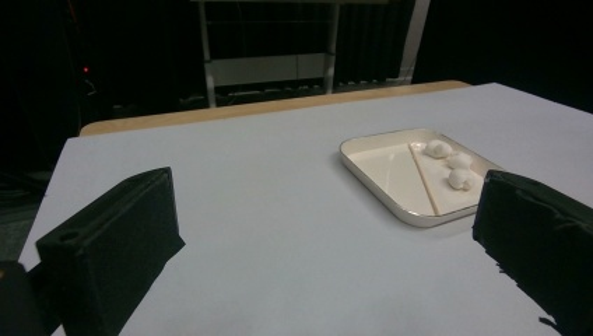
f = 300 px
What depth does the camera see the surface at <491, 118> at? In meters, please. Answer in a sentence.
I'd say 0.495 meters.
What depth does the camera see the surface at <308, 245> at? In meters, please. Answer in a sentence.
I'd say 0.251 meters.
What depth does the camera see the surface at <579, 156> at? In meters, please. Answer in a sentence.
I'd say 0.397 meters.
What depth does the camera see the surface at <402, 37> at? In meters, please. Answer in a sentence.
I'd say 2.341 meters.
What depth does the camera see the surface at <223, 72> at? In meters, please. Answer in a sentence.
I'd say 1.677 meters.
What depth does the camera see the surface at <473, 115> at? In meters, please. Answer in a sentence.
I'd say 0.499 meters.
How far is the surface at <417, 186> from where the picture was taken? In meters, please. Tell me briefly.
Estimated at 0.323 meters.
